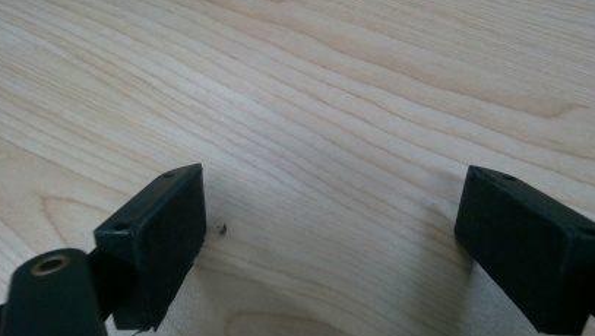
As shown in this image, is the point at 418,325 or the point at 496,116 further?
the point at 496,116

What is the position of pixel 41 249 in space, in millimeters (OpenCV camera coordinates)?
(-81, 26, 100)

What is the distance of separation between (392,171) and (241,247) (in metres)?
0.057

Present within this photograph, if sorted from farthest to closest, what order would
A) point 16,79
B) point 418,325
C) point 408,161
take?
point 16,79
point 408,161
point 418,325

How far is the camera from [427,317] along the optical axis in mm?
90

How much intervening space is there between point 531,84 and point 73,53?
0.647 ft

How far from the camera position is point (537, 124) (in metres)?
0.120

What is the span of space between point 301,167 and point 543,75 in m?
0.110

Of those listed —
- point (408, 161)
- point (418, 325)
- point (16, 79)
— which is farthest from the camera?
point (16, 79)

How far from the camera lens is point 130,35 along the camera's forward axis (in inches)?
5.74

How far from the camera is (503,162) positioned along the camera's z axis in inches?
4.44

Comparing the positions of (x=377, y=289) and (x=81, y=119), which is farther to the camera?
(x=81, y=119)

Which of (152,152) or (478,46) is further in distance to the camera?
(478,46)

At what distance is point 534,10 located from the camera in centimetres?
15.1

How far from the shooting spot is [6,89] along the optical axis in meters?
0.131

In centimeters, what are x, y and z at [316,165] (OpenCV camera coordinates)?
(0.7, -0.1, 11.3)

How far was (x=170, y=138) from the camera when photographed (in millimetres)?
119

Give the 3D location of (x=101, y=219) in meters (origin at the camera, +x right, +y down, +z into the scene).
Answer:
(-0.065, 0.017, 0.104)

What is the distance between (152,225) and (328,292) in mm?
54

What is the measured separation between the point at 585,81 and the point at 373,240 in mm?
116

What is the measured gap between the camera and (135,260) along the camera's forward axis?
60 mm

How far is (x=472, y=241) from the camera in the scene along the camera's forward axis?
0.276 ft
